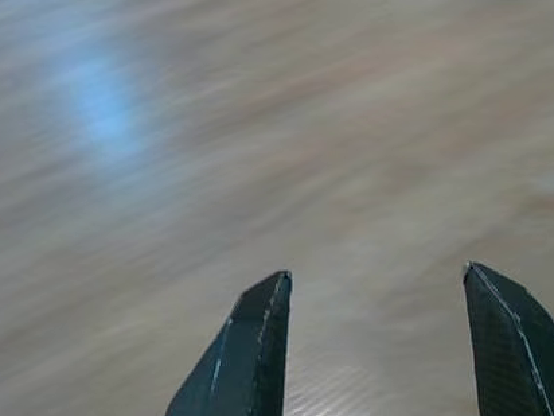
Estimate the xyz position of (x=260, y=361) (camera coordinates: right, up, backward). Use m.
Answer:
(-0.002, -0.022, -0.078)

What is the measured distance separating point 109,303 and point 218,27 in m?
0.271

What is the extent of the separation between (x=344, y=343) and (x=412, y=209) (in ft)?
0.270

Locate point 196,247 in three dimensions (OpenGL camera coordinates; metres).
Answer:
(-0.037, -0.018, -0.259)

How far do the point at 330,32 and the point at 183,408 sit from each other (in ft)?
1.226

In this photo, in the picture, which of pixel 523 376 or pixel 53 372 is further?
pixel 53 372

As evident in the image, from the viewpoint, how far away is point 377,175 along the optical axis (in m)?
0.281

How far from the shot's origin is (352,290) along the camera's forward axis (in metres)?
0.228

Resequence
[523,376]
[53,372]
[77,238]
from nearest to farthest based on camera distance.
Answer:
[523,376]
[53,372]
[77,238]

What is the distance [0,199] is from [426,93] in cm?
25.2

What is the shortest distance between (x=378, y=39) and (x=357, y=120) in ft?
0.339

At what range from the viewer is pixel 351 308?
8.68 inches

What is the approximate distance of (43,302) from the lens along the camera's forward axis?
24.9 centimetres

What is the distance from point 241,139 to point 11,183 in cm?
13.0

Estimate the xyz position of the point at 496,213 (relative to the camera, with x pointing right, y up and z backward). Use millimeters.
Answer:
(104, -2, -248)

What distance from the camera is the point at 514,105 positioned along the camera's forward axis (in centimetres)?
31.0

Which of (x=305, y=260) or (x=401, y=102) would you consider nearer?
(x=305, y=260)

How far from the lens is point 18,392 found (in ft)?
0.708

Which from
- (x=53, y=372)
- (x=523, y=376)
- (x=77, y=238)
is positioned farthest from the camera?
(x=77, y=238)

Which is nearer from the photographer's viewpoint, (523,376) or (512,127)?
(523,376)

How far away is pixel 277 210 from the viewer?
0.890 feet

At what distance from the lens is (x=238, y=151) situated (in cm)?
31.3

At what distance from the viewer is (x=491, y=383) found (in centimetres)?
8.5
